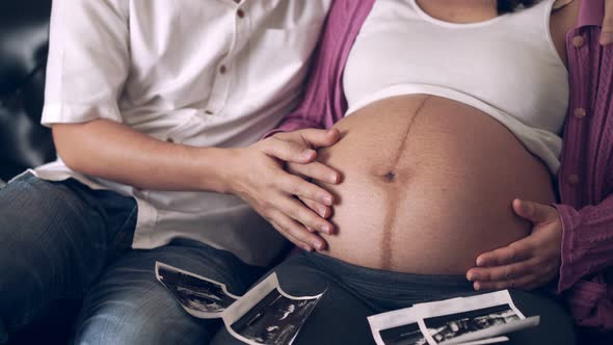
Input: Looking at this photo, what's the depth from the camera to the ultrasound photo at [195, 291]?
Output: 1051mm.
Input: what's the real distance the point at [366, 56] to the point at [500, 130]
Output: 208mm.
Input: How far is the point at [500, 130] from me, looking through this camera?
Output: 1076mm.
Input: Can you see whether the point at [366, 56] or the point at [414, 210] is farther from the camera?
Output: The point at [366, 56].
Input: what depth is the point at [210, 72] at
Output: 1193mm.
